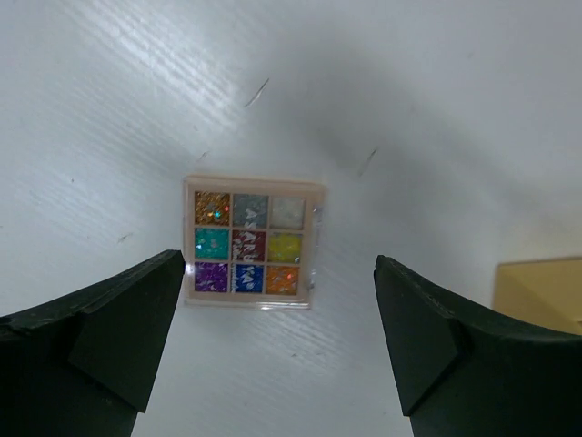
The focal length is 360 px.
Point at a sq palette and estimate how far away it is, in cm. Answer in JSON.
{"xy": [252, 242], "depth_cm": 19.4}
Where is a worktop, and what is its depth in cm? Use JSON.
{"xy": [437, 109], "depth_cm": 18.4}
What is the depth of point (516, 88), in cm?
18.4
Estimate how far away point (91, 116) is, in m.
0.172
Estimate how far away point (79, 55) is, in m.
0.164
